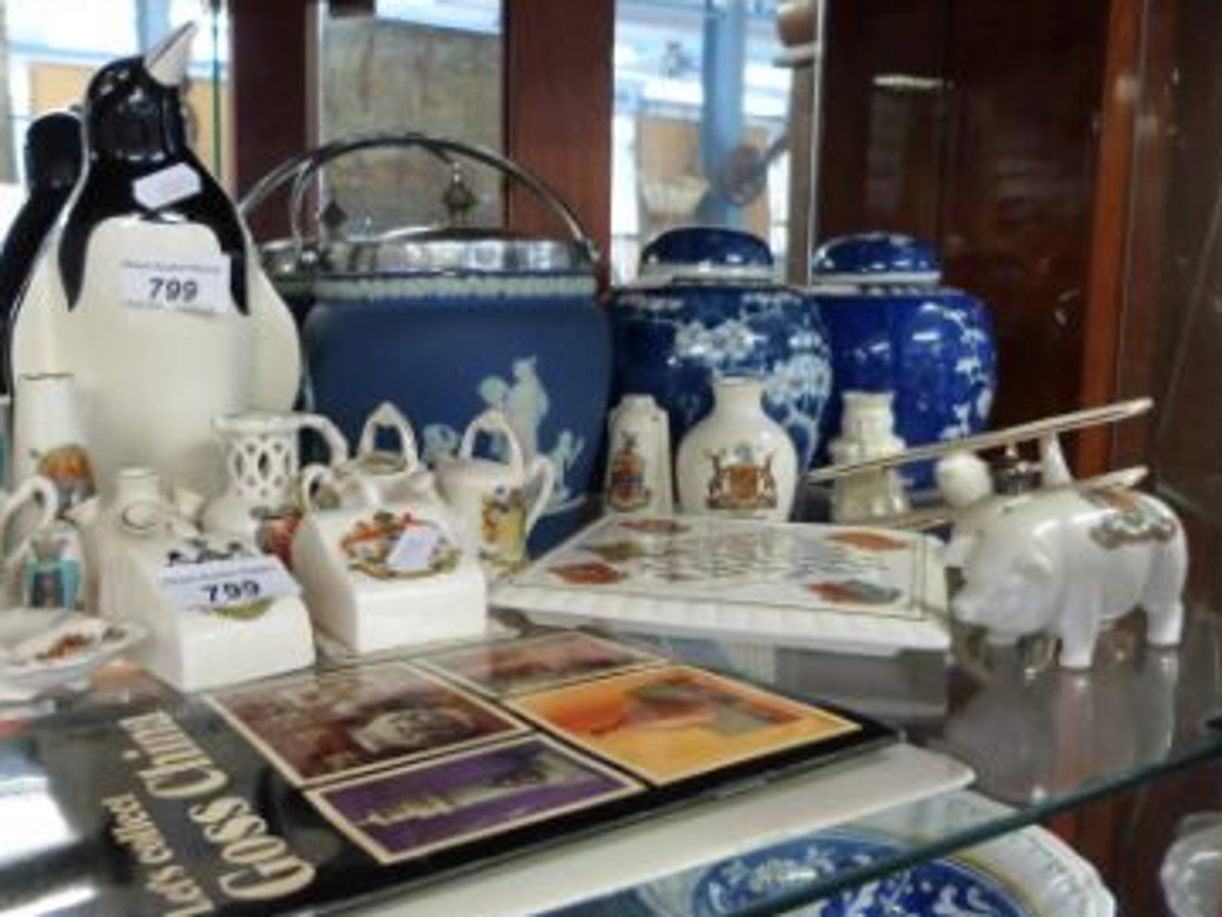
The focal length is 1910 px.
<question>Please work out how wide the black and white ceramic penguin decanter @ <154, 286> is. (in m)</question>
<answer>About 0.107 m</answer>
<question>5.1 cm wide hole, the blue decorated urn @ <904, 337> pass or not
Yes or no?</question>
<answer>No</answer>
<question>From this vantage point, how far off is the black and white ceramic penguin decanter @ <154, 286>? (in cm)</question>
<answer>About 83.6 cm</answer>
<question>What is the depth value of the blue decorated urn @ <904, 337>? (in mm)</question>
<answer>About 1054 mm</answer>
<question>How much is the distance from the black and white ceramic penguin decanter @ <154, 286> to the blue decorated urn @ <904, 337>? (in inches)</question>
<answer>About 17.0 in</answer>
